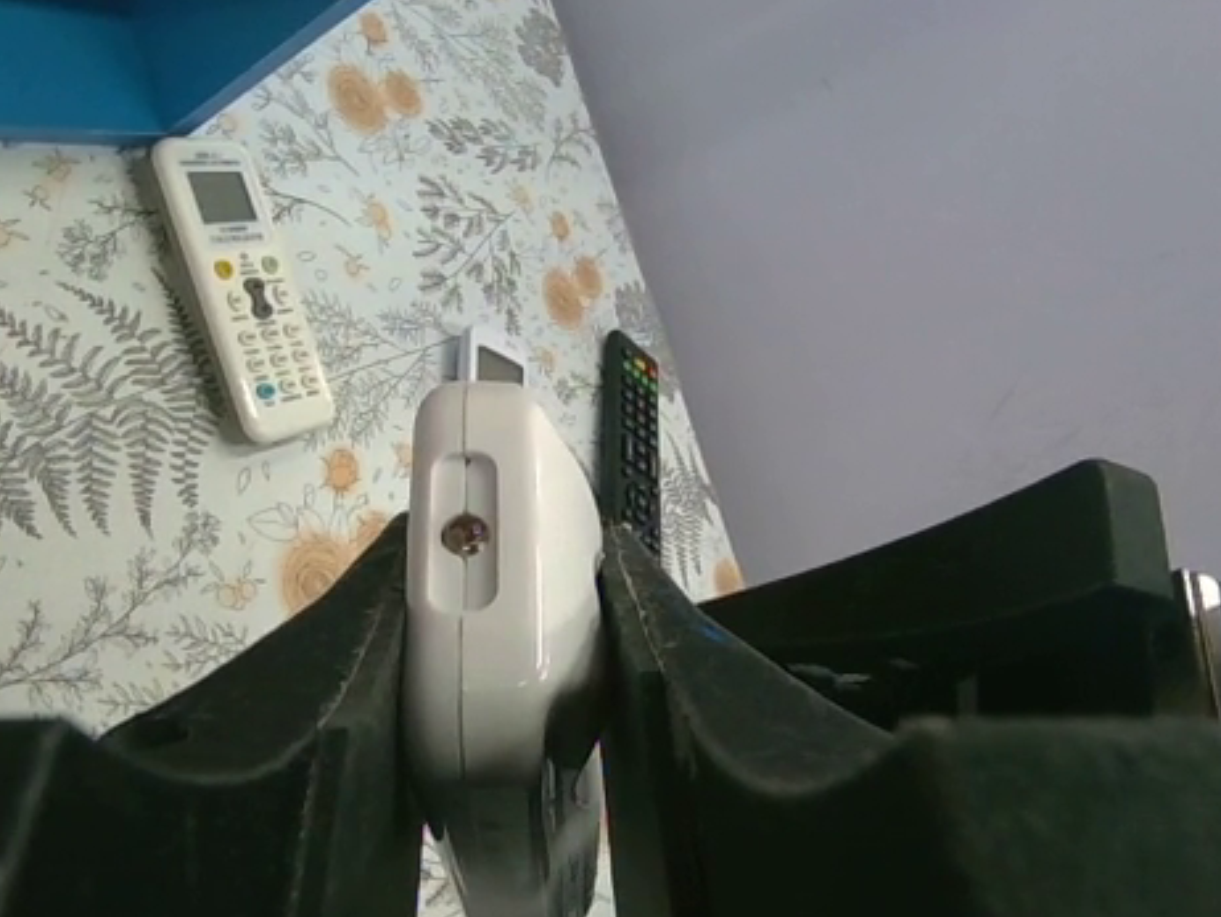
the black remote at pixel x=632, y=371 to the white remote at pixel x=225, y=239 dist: 31.4 centimeters.
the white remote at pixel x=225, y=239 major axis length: 13.0 centimeters.
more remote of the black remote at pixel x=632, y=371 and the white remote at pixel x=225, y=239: The black remote.
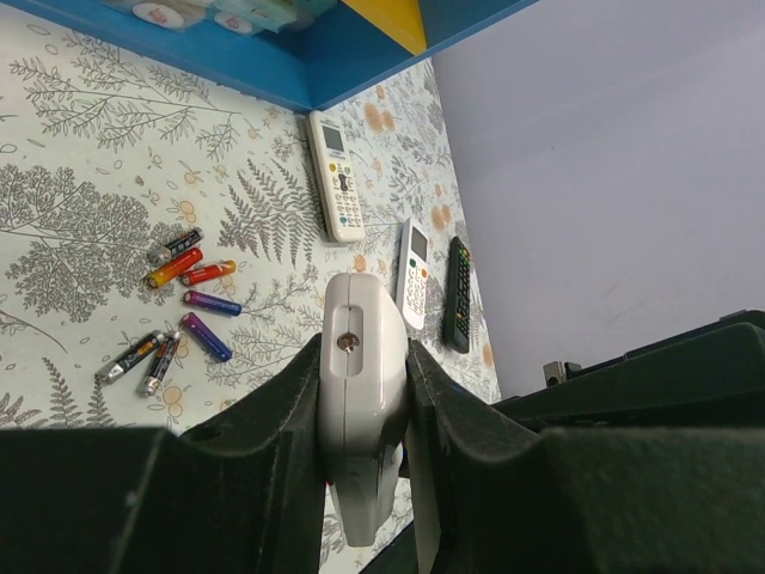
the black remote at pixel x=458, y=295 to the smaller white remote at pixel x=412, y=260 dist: 13.0 centimeters.
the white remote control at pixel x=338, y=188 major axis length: 13.2 centimeters.
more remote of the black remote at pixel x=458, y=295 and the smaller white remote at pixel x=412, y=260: The black remote.
